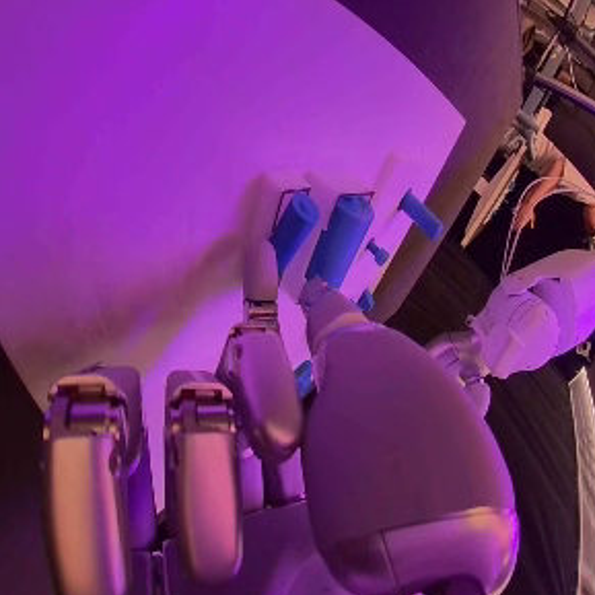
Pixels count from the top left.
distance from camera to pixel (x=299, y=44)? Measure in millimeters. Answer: 91 mm
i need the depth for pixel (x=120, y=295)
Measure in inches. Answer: 3.8 in
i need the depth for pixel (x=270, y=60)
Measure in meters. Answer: 0.088 m
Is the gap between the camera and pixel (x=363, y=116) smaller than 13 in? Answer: yes
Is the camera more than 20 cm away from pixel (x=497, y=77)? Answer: yes
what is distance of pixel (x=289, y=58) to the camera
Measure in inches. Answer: 3.6 in
